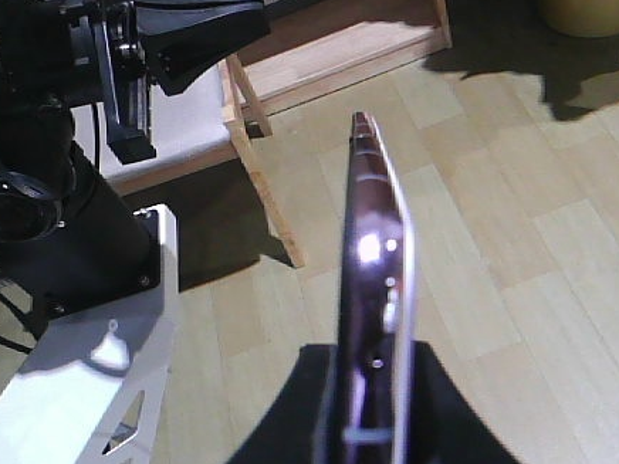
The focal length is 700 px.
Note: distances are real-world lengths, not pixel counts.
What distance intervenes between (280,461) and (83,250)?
1.544ft

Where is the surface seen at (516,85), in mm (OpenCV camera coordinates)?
(502, -356, 1667)

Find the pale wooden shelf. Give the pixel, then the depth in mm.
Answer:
(338, 44), 1840 mm

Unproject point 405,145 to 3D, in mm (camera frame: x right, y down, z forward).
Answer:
(228, -206, 1652)

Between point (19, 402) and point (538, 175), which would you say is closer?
point (19, 402)

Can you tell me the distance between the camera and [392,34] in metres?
1.803

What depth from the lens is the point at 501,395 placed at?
1.221m

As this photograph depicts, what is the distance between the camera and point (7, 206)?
1.408 ft

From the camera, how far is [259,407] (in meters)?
1.327

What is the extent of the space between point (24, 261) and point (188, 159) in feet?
2.461

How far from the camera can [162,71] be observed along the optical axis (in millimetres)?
416

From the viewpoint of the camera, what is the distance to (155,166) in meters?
1.258

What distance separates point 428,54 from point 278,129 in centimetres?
43.9

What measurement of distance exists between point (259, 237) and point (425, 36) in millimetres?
681

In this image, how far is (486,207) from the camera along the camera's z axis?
58.05 inches

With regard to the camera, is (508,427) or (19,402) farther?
(508,427)

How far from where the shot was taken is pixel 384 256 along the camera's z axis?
103 millimetres

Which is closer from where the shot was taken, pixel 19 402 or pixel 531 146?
pixel 19 402
